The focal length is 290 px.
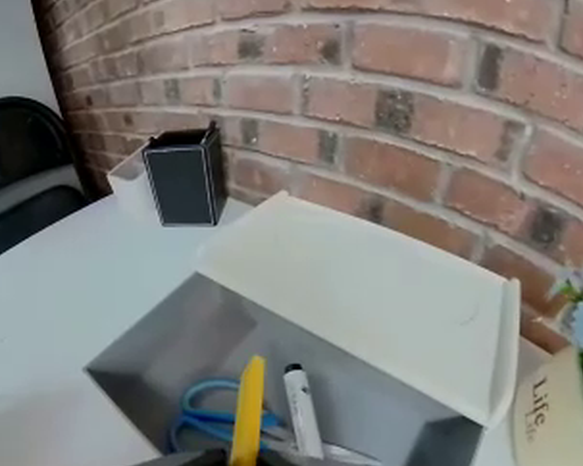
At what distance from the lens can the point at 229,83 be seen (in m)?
0.40

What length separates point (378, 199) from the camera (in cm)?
35.4

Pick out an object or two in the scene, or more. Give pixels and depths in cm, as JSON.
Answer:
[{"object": "marker", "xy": [303, 403], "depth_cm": 17.4}, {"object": "yellow pen", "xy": [245, 424], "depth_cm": 10.0}, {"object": "counter", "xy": [43, 276], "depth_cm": 31.9}, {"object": "open box", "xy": [152, 328], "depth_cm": 19.9}]

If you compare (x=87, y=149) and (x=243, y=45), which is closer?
(x=243, y=45)

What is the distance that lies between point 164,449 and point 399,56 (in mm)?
396

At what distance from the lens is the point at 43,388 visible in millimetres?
185

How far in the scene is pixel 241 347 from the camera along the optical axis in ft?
0.77

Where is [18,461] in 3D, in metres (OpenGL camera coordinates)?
(-0.223, -0.174, -0.124)

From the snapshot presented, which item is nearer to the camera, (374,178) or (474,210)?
(474,210)

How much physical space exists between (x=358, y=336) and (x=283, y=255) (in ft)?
0.31

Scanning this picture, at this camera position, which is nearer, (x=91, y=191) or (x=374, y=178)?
(x=374, y=178)

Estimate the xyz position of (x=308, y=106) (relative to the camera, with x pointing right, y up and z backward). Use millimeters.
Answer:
(23, 152, -354)

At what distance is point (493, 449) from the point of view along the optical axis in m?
0.17

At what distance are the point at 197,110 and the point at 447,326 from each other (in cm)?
45.9

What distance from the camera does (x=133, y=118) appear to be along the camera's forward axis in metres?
0.57

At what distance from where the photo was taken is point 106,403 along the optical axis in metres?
0.18

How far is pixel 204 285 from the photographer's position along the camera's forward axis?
9.26 inches

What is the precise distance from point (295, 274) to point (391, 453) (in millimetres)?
152
